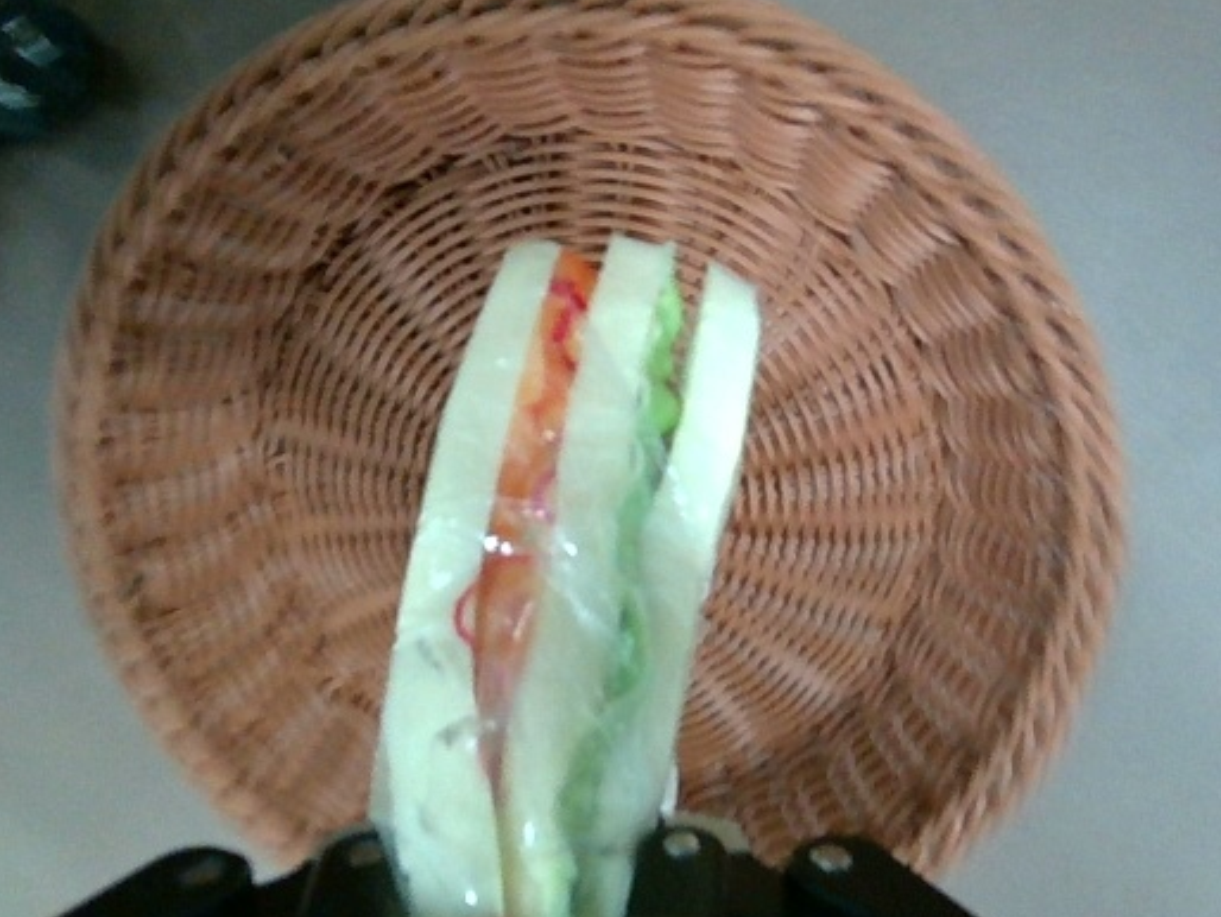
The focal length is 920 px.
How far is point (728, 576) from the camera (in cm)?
29.0
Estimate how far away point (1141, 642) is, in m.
0.300
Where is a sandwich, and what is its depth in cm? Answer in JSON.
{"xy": [583, 476], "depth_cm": 12.1}
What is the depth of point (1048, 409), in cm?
23.2
